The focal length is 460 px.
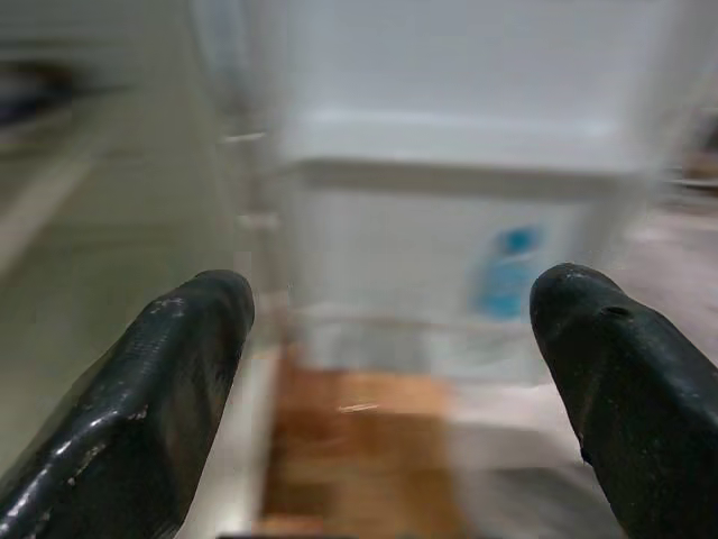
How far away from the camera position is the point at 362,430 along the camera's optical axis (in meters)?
0.934

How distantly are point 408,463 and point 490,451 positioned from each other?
0.548 ft

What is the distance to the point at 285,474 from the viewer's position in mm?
881

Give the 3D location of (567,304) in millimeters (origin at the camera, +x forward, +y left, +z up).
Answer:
(88, -40, -7)

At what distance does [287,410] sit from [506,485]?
0.447 meters

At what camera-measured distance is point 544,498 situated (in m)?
0.863

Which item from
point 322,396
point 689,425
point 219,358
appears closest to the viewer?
point 689,425

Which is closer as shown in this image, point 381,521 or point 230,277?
point 230,277

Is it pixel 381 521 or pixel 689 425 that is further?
pixel 381 521

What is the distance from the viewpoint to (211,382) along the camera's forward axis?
0.256ft

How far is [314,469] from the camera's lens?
2.899 feet

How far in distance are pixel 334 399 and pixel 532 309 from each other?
918 millimetres

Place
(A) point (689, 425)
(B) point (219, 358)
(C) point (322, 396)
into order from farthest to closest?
(C) point (322, 396)
(B) point (219, 358)
(A) point (689, 425)

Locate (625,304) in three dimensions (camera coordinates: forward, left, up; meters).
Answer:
(0.076, -0.044, -0.006)

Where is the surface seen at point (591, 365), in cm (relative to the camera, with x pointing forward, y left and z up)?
(7.7, -3.9, -1.6)

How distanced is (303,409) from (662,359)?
2.554 feet

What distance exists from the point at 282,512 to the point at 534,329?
88.0cm

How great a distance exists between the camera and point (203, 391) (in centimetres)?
7.5

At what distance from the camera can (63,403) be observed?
6.0 cm

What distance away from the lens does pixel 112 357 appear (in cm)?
6.6

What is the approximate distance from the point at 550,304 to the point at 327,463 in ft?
2.878

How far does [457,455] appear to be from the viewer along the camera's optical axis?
0.907m
